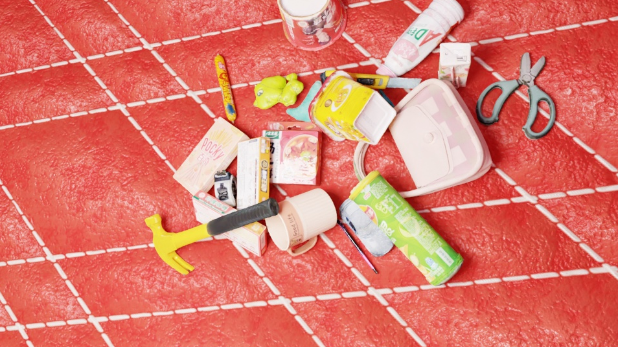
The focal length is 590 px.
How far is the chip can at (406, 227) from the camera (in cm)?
103.1
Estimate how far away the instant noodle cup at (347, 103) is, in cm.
109.0
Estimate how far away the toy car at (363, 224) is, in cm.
108.3
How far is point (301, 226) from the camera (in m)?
1.038
